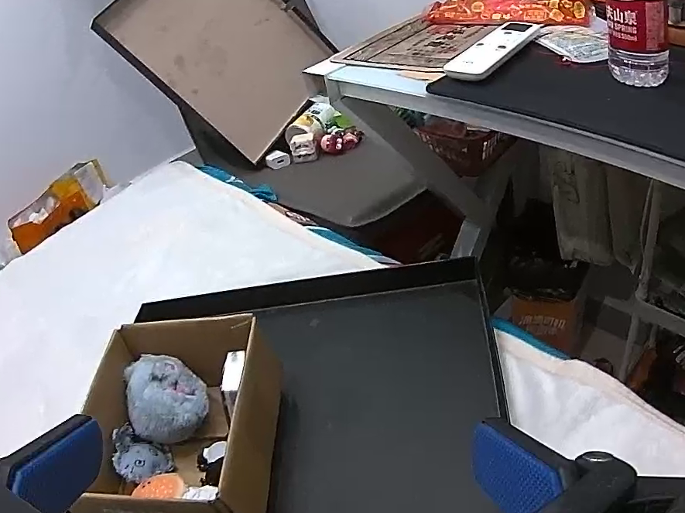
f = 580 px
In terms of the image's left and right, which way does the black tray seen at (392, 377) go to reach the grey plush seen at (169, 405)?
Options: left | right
left
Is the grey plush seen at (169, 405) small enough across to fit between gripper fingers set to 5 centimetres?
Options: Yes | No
No
